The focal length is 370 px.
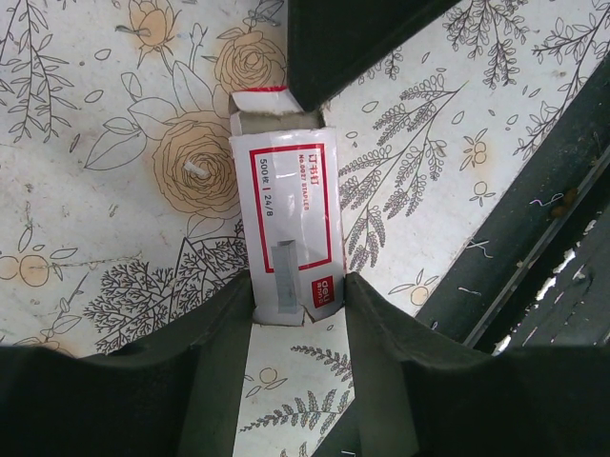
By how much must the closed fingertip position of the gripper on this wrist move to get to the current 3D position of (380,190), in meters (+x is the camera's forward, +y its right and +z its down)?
(0.002, 0.034, -0.036)

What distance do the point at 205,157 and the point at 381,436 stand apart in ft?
0.367

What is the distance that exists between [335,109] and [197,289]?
0.297 ft

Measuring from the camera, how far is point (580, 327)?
167 millimetres

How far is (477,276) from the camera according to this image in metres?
0.179

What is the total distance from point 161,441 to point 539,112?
17.4 cm

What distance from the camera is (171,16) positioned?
13.5 cm

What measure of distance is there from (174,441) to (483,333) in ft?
0.508

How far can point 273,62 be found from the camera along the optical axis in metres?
0.141

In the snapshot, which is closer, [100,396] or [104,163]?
[100,396]

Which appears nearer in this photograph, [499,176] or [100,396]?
[100,396]

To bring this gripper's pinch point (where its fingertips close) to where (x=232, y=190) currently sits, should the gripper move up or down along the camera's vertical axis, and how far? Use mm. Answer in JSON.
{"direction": "up", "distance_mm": 35}

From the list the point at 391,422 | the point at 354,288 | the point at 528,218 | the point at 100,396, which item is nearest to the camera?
the point at 100,396

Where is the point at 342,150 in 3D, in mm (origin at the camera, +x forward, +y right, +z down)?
(148, 14, -33)

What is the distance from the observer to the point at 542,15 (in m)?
0.147

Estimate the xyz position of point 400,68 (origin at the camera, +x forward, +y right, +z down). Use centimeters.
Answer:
(14.5, 3.7, -6.5)

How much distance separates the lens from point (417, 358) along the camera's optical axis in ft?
0.219

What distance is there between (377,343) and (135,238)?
0.106m

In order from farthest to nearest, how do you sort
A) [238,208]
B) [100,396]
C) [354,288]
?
[238,208] > [354,288] > [100,396]

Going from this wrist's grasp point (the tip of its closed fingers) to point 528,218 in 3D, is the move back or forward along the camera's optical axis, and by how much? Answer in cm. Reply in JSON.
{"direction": "forward", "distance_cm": 2.8}

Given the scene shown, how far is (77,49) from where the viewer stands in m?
0.134

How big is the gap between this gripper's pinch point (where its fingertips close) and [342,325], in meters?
0.029

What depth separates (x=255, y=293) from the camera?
5.17 inches

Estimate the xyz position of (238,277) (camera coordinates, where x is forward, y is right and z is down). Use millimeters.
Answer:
(136, -25, 16)

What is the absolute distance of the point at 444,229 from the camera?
15.6 cm

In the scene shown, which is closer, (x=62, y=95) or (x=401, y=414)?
(x=401, y=414)

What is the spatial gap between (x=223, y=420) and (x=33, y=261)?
0.104 metres
